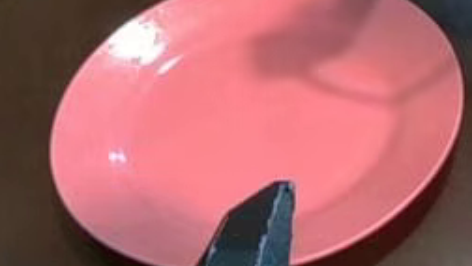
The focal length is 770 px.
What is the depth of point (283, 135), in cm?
38.9
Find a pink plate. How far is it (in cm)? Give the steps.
Location: (311, 79)
Edges: (53, 130), (461, 109)
Span in the image = sqrt((461 - 53)**2 + (130 - 109)**2) = 409 px
Physical span ~ 20.6 cm
Distance from the camera = focal length * physical span / span in the image = 770 * 20.6 / 409 = 38.8 cm
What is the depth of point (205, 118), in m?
0.404
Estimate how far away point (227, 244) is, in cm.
8.8
